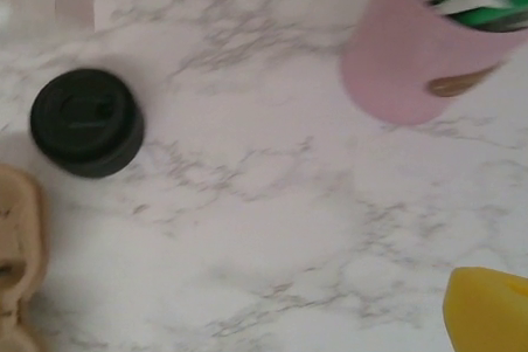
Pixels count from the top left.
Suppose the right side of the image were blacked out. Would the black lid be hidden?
No.

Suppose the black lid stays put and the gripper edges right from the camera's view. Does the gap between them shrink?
No.

